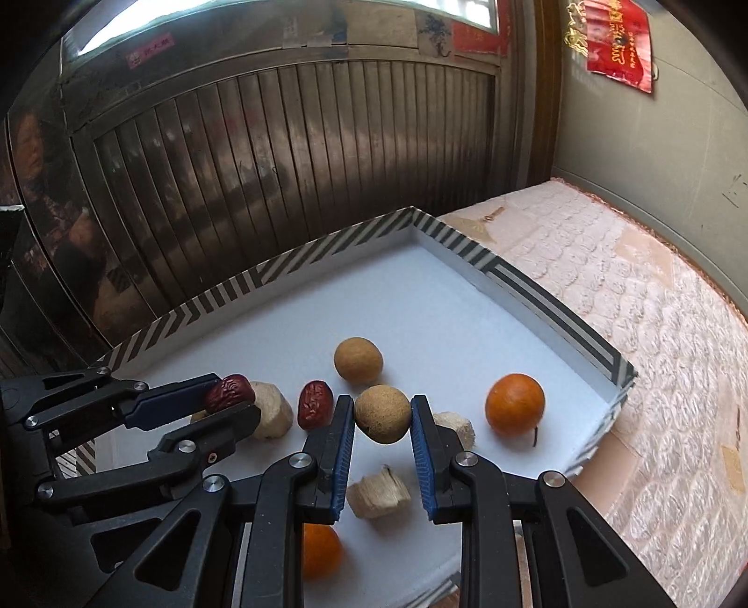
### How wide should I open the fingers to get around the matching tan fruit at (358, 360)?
~1.1 inches

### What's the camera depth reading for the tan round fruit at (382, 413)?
~4.2 inches

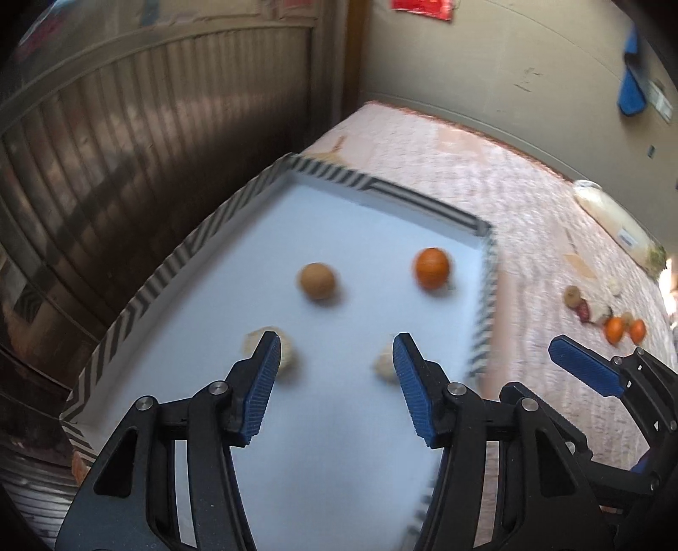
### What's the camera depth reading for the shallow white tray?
~9.1 inches

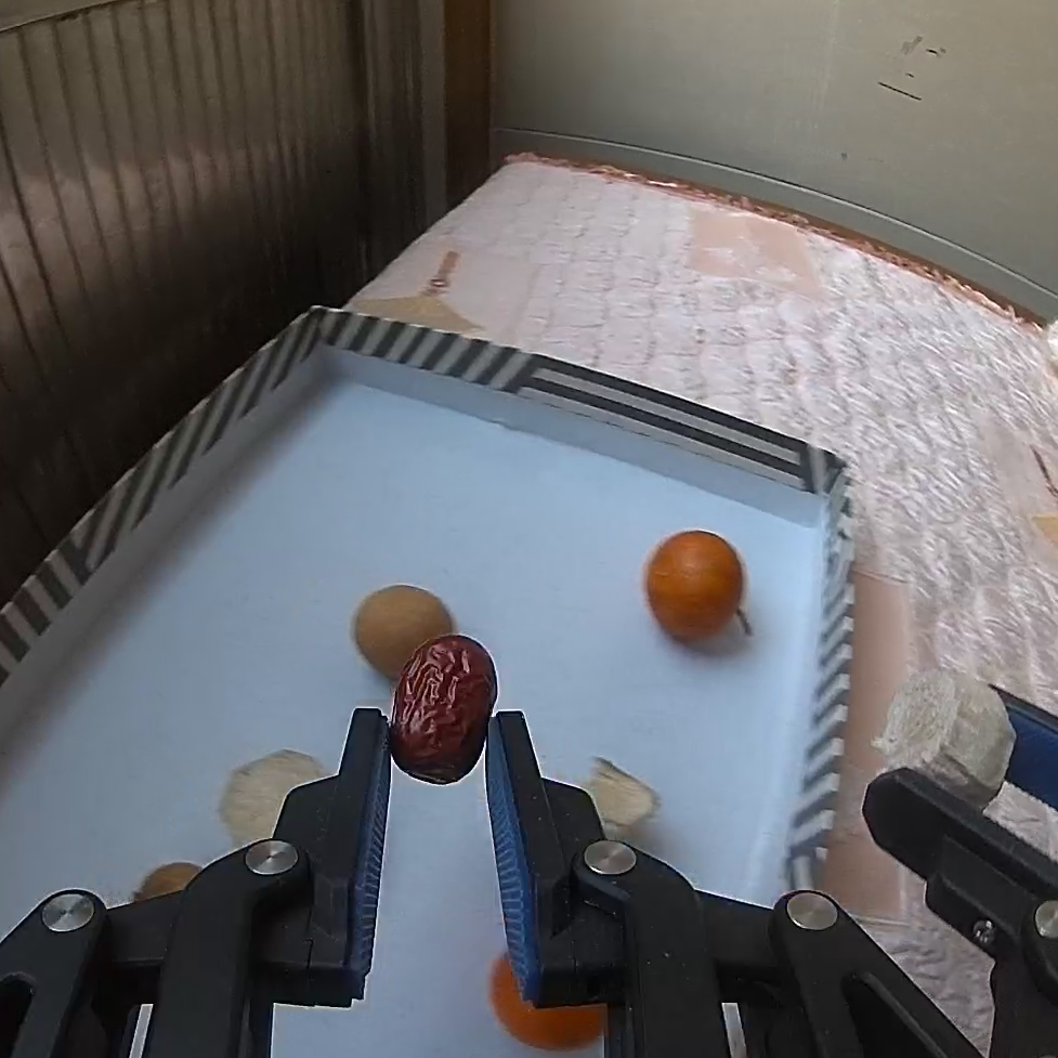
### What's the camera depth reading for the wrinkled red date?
~4.7 inches

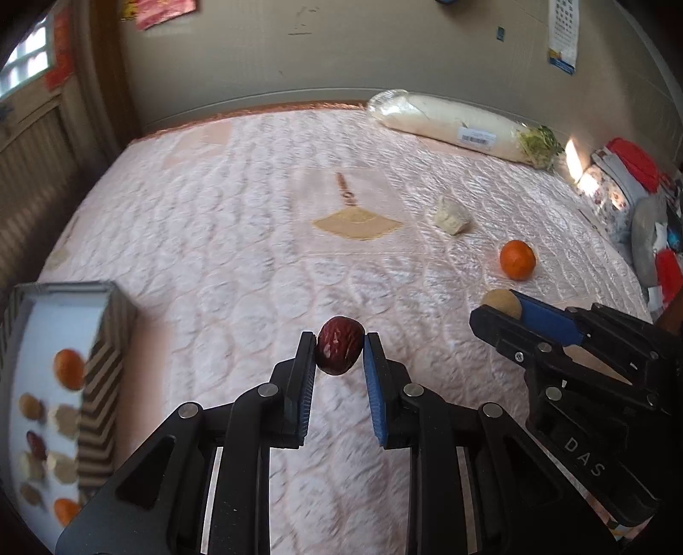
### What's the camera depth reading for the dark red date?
~4.4 inches

